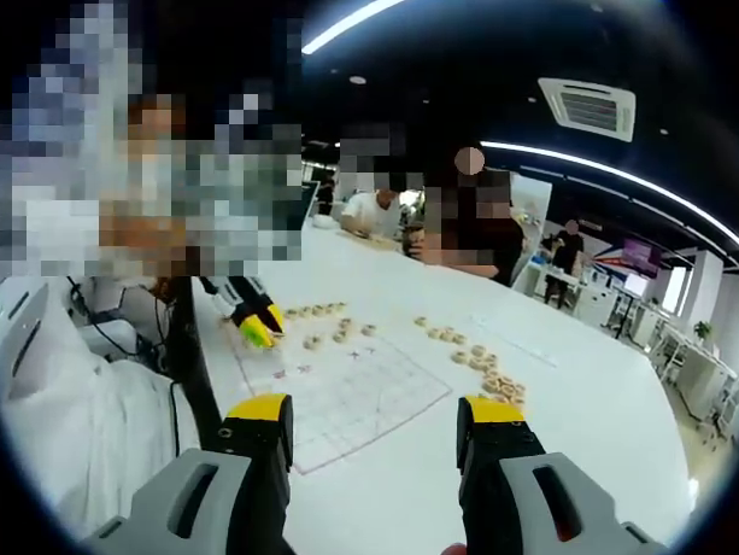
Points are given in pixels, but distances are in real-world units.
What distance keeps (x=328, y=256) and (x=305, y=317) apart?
1.615 ft

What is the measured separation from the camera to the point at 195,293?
43.6 cm

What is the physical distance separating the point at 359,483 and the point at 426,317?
423 millimetres

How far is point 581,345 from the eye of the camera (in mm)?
560

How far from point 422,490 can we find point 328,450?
101 mm

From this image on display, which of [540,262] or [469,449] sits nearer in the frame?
[469,449]

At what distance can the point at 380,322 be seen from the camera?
1.662 ft

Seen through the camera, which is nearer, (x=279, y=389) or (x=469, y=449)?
(x=469, y=449)

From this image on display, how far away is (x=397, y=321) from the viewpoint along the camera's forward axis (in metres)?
0.526

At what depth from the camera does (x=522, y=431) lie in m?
0.065

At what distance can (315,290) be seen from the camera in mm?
600

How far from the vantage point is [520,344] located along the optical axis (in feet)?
1.702

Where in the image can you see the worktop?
(587, 459)

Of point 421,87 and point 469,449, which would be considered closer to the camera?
point 469,449

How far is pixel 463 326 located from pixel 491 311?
7.77 inches

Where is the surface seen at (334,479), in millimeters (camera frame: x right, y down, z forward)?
(-33, 183, 176)

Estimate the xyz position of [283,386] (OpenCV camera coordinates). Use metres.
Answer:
(-0.106, 0.134, 0.281)

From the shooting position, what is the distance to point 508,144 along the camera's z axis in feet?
10.794
